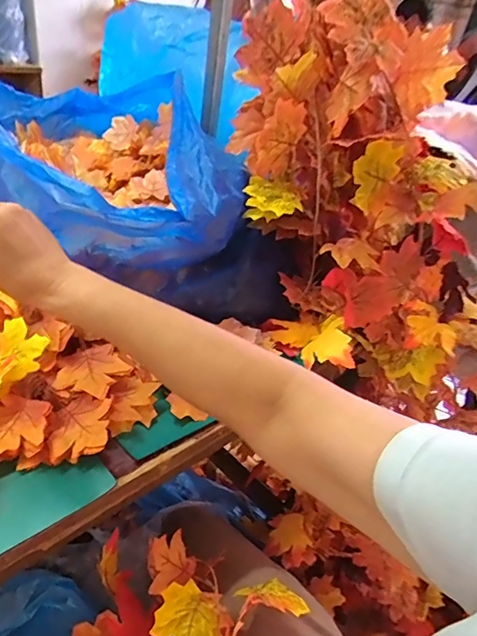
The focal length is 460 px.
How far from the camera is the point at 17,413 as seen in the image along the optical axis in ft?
1.515

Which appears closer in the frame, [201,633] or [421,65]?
[201,633]

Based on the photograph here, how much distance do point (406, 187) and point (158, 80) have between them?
59.1 cm

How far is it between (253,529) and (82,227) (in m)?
0.784

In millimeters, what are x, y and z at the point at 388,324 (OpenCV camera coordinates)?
(214, 13, 691)

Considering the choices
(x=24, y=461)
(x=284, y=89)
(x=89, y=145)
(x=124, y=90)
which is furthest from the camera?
(x=124, y=90)

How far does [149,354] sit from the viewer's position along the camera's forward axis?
385 mm

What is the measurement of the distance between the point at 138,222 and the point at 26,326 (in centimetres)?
18.6

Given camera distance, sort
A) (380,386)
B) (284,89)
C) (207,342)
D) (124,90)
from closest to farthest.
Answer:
(207,342) → (284,89) → (380,386) → (124,90)

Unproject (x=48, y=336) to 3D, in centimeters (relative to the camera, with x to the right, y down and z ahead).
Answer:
(-22.6, 2.2, 52.0)

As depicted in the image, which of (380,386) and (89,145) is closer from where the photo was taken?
(380,386)

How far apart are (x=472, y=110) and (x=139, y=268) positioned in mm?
1310

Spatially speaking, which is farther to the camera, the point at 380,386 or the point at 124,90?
the point at 124,90

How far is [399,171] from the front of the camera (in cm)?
66.2

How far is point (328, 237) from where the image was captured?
0.650 m

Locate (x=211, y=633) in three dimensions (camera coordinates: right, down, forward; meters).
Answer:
(-0.031, 0.360, 0.486)

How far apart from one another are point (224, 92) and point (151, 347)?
665 millimetres

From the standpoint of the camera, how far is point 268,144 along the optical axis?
0.619 m

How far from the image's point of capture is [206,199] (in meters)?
0.575

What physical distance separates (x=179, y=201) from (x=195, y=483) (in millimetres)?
799

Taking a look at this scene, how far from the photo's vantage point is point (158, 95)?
97.2 centimetres

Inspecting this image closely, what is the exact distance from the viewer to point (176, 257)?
588 mm

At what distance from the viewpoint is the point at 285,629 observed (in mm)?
528
